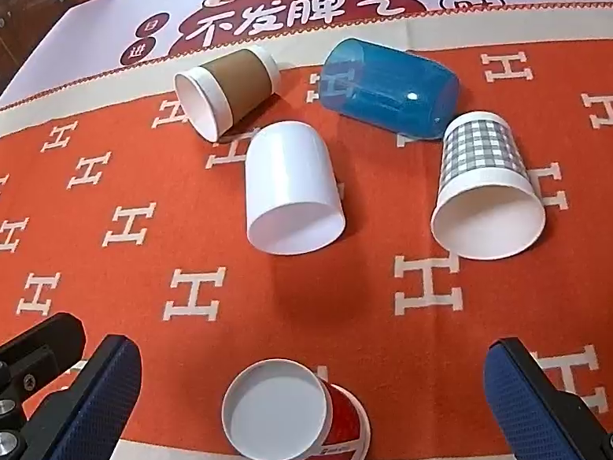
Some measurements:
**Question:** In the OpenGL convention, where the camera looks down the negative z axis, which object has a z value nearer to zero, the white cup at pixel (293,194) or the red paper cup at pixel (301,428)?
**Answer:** the red paper cup

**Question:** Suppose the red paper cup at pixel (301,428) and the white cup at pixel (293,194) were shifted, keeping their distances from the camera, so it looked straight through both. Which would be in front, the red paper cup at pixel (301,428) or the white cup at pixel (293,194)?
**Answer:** the red paper cup

